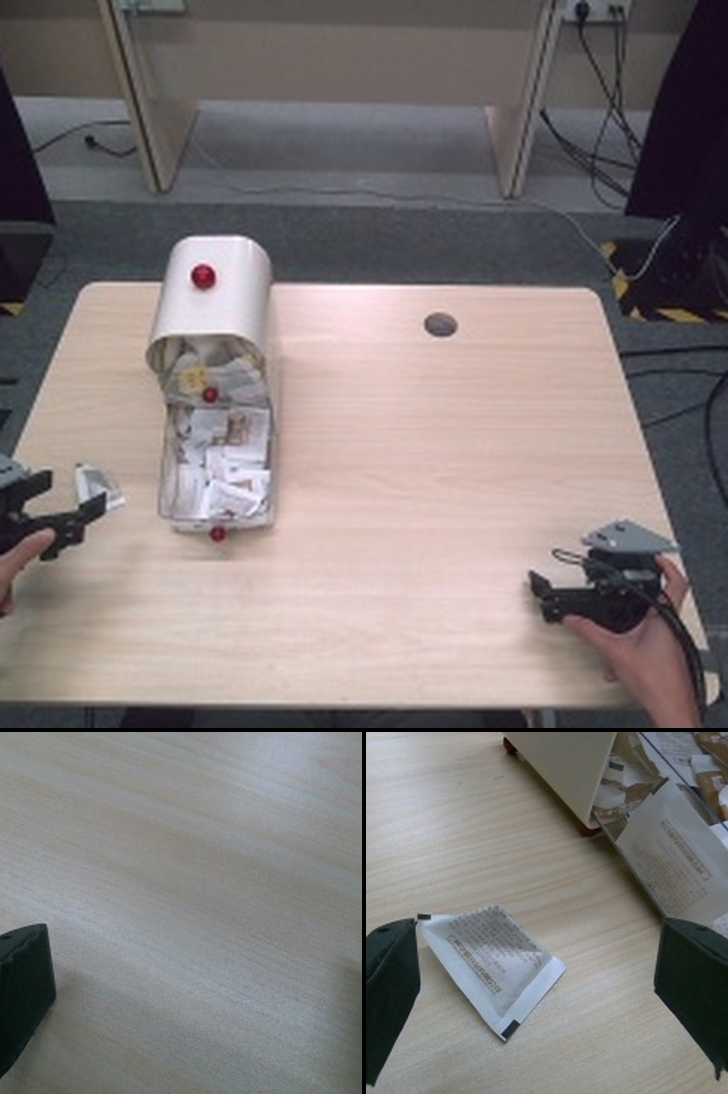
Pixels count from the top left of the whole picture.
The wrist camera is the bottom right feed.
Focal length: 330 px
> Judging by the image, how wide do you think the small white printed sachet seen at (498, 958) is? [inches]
roughly 1.5 inches
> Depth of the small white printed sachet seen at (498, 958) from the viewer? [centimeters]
roughly 15.6 centimeters
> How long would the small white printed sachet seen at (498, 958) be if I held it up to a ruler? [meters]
roughly 0.060 meters
